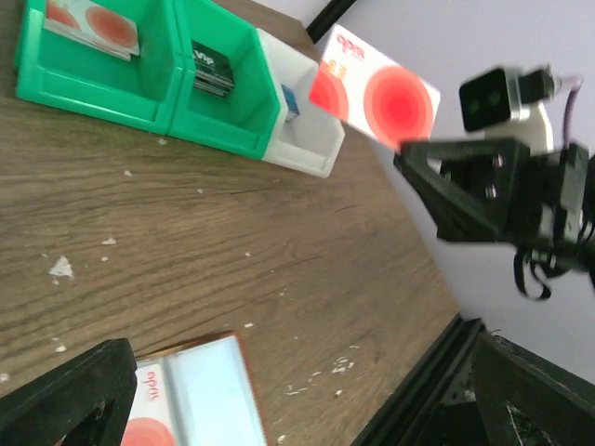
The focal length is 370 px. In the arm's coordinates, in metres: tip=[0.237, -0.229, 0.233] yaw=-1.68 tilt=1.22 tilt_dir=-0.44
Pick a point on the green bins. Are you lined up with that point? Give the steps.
Green bins: at (94, 93)
Spot straight below the gripper: (73, 444)
Error right in the image ≈ -0.084 m (measured in the arm's xy plane; from this camera angle, the point appears right of the landing spot)
Error up in the image ≈ 0.249 m
Image right, in the arm's axes = (cos(yaw), sin(yaw)) = (cos(-1.68), sin(-1.68)) = (-0.109, -0.994)
Image up, in the arm's axes = (-sin(yaw), cos(yaw)) = (0.994, -0.109)
Move = error right × image right + error up × image up = -0.084 × (-0.109, -0.994) + 0.249 × (0.994, -0.109) = (0.257, 0.056) m
Target = tip + move = (0.237, -0.229) + (0.257, 0.056) = (0.494, -0.173) m
Length of the move = √(0.257² + 0.056²) = 0.263 m
Lined up (within 0.02 m)? 0.263 ≥ 0.02, so no
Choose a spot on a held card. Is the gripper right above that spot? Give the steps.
Held card: at (376, 88)
Spot straight below the gripper: (73, 444)
Error right in the image ≈ 0.052 m
Error up in the image ≈ 0.170 m
Image right, in the arm's axes = (cos(yaw), sin(yaw)) = (cos(-1.68), sin(-1.68)) = (-0.109, -0.994)
Image up, in the arm's axes = (-sin(yaw), cos(yaw)) = (0.994, -0.109)
Move = error right × image right + error up × image up = 0.052 × (-0.109, -0.994) + 0.170 × (0.994, -0.109) = (0.163, -0.070) m
Target = tip + move = (0.237, -0.229) + (0.163, -0.070) = (0.400, -0.299) m
Length of the move = √(0.163² + (-0.070)²) = 0.177 m
Lined up (within 0.02 m)? 0.177 ≥ 0.02, so no
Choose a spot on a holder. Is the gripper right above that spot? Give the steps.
Holder: at (200, 391)
Spot straight below the gripper: (73, 444)
Error right in the image ≈ 0.075 m
Error up in the image ≈ 0.041 m
Image right, in the arm's axes = (cos(yaw), sin(yaw)) = (cos(-1.68), sin(-1.68)) = (-0.109, -0.994)
Image up, in the arm's axes = (-sin(yaw), cos(yaw)) = (0.994, -0.109)
Move = error right × image right + error up × image up = 0.075 × (-0.109, -0.994) + 0.041 × (0.994, -0.109) = (0.033, -0.079) m
Target = tip + move = (0.237, -0.229) + (0.033, -0.079) = (0.270, -0.308) m
Length of the move = √(0.033² + (-0.079)²) = 0.086 m
Lined up (within 0.02 m)? 0.086 ≥ 0.02, so no
